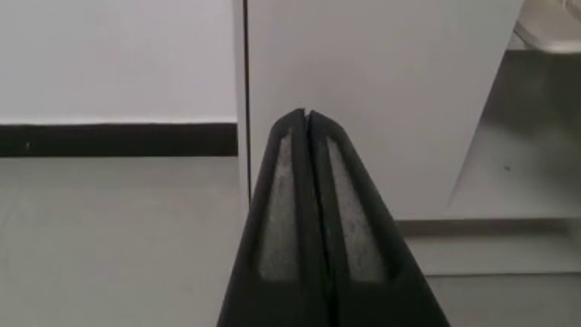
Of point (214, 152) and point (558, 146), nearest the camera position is point (558, 146).
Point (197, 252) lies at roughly 34 in from the camera.
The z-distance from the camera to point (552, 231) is 35 in.
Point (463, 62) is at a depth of 22 in.
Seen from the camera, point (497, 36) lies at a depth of 21 in.
